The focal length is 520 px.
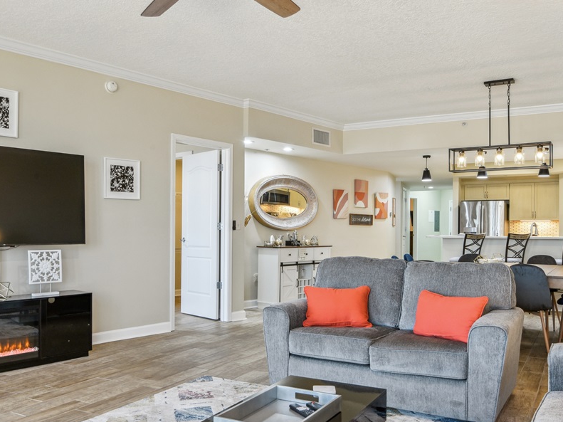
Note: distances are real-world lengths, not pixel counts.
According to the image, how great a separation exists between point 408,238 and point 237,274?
7467 millimetres

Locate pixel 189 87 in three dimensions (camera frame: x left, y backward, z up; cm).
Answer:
(103, -597, 138)

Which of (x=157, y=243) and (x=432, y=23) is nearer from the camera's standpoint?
(x=432, y=23)

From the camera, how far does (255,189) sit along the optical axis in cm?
768

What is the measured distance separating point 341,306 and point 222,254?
297 cm

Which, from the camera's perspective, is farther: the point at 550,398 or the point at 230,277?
the point at 230,277

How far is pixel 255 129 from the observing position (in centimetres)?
672

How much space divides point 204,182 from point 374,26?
3118 mm

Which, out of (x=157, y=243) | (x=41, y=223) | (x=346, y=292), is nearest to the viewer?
(x=346, y=292)

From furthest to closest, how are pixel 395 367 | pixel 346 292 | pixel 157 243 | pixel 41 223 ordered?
pixel 157 243, pixel 41 223, pixel 346 292, pixel 395 367

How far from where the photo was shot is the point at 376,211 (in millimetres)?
10630

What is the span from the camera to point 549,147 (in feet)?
18.7

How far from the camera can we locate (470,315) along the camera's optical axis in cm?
319

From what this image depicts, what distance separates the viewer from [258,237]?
7.79 meters

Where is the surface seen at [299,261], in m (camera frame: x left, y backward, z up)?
(-0.27, -7.79, -0.76)

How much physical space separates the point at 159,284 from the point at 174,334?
57 centimetres

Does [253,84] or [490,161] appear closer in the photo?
[253,84]

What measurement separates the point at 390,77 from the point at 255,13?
82.5 inches

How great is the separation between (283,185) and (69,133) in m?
3.80

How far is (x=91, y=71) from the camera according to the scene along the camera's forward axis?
16.9 feet

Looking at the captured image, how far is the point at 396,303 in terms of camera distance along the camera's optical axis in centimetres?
372

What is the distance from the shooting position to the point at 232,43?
4648 mm

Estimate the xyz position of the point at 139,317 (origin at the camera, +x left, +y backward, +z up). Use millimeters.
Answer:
(1489, -5473, -1117)
